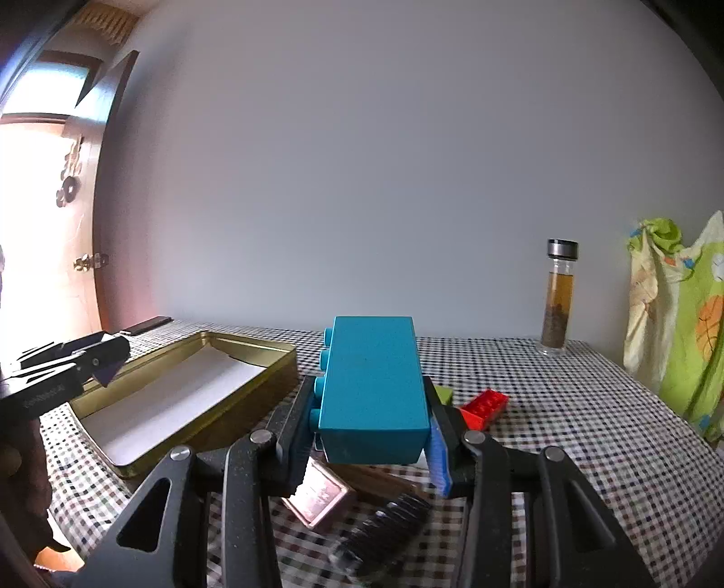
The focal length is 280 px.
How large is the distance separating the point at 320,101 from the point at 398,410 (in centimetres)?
67.3

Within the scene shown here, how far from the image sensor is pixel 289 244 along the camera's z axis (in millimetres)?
592

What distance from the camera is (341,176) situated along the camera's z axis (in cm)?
53.8

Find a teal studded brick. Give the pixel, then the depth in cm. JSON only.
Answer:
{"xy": [373, 385], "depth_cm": 10.1}

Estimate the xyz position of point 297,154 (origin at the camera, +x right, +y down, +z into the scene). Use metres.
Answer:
(-0.153, -0.354, 0.543)

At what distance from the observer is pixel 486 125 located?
1.481 feet

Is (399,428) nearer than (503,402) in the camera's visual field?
Yes

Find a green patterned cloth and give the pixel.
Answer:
[679, 326]

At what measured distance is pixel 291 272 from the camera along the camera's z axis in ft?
1.988

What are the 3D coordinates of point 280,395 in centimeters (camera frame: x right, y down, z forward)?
(-10.7, 10.6, 32.8)

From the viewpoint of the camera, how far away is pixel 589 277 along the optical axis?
47.1 cm

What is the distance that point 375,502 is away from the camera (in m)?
0.174

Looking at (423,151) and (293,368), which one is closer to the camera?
(293,368)

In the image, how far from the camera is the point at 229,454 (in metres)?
0.065

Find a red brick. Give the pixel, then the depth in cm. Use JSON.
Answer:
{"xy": [484, 407], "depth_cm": 27.0}

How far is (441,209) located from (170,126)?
35.13 inches

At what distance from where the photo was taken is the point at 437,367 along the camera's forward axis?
0.426 m

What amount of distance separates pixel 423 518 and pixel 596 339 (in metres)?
0.635

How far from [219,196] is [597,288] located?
948 mm

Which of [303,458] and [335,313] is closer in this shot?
[303,458]
